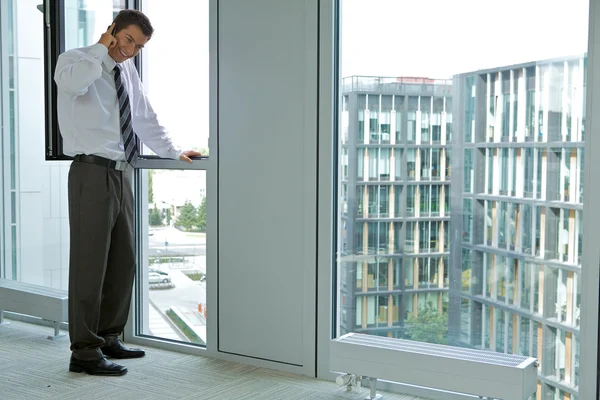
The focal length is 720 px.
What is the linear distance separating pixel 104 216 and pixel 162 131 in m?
0.48

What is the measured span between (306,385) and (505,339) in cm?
80

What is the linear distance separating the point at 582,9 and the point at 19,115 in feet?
9.83

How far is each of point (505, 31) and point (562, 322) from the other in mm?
1016

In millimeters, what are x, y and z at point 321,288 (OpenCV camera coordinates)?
(87, 360, 2916)

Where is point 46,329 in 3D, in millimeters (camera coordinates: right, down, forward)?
(-1332, 680, 3771)

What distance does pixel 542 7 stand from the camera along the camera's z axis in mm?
2400

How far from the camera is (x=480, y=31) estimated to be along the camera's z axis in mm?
2537

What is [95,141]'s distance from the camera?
2.96 m

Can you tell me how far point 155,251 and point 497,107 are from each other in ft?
5.65

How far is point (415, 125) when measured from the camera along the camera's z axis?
271 centimetres

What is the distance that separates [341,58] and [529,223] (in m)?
0.98

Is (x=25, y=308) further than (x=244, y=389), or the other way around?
(x=25, y=308)

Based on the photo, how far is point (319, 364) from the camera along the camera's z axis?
9.62 feet

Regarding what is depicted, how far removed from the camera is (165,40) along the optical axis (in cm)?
330

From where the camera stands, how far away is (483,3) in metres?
2.52

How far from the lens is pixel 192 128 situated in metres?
3.27

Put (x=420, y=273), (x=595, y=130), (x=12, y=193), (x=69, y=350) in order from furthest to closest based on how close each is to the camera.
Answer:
(x=12, y=193), (x=69, y=350), (x=420, y=273), (x=595, y=130)

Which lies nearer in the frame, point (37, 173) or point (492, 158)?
point (492, 158)

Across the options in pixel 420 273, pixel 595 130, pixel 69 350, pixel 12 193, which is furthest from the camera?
pixel 12 193

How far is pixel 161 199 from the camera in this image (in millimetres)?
3361

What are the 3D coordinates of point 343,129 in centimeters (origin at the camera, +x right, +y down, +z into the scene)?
(17, -28, 287)

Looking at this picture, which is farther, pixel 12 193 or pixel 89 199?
pixel 12 193
